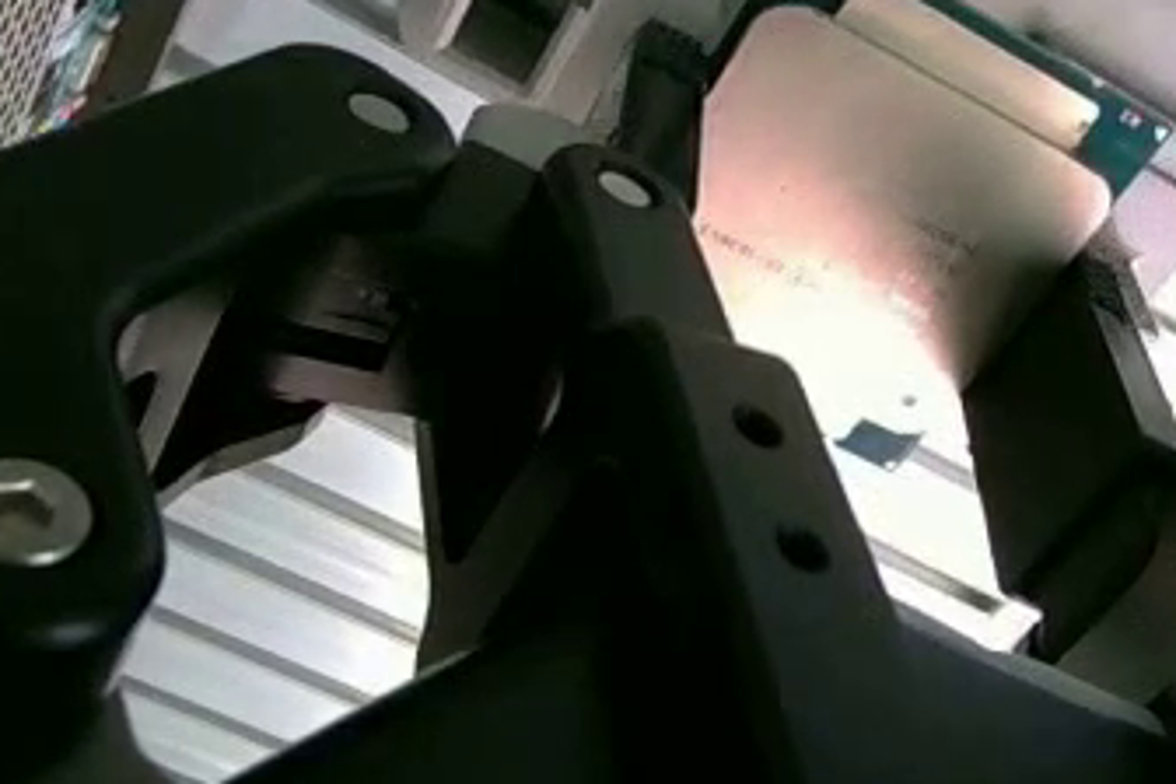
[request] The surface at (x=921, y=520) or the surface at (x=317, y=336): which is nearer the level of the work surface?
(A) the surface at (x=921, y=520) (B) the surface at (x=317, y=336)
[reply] A
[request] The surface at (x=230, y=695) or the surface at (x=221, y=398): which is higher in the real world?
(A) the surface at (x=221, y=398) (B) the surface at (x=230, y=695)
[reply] A
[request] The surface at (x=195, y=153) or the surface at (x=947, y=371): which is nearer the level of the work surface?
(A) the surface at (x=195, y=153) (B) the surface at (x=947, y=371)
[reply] B
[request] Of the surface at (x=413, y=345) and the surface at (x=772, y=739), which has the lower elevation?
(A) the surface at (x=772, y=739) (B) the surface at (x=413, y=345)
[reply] B
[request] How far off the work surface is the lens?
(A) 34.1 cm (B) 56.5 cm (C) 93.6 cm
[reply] A
